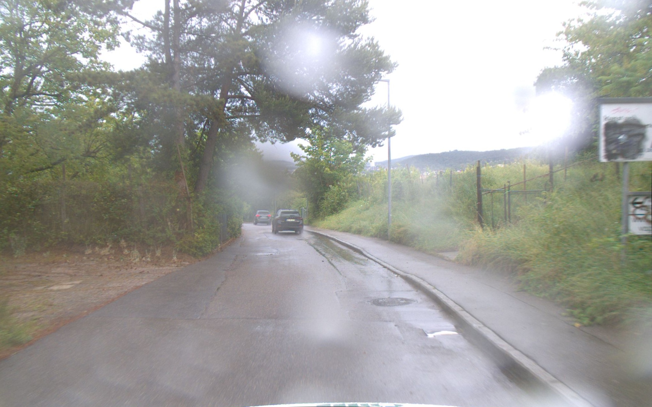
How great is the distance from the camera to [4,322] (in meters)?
5.74

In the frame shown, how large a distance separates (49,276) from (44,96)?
44.6ft

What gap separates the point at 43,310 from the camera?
26.5 ft

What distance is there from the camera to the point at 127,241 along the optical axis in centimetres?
1487

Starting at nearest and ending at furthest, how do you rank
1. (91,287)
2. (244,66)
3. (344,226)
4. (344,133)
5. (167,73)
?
(91,287), (244,66), (167,73), (344,133), (344,226)

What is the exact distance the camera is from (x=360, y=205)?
3822cm

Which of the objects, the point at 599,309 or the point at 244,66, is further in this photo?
the point at 244,66

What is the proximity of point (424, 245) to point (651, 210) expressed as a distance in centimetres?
1089

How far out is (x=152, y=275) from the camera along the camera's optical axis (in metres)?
12.0

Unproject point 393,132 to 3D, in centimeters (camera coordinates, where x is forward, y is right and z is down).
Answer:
(1839, 207, -216)

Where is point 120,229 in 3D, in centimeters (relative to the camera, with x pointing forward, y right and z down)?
(1595, -614, 82)

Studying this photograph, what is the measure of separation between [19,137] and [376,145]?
10697mm

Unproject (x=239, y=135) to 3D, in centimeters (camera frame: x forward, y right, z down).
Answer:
(2174, -363, -244)

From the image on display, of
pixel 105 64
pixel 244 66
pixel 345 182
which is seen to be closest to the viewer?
pixel 244 66

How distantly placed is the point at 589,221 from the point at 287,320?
5744 mm

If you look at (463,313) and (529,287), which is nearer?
(463,313)

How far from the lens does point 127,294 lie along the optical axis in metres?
9.24

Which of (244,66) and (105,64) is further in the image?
(105,64)

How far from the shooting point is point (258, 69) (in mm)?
15266

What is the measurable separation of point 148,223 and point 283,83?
5.81 m

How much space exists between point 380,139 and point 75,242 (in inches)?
374

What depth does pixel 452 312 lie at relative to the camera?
7.66 m

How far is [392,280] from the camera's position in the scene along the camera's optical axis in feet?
36.2
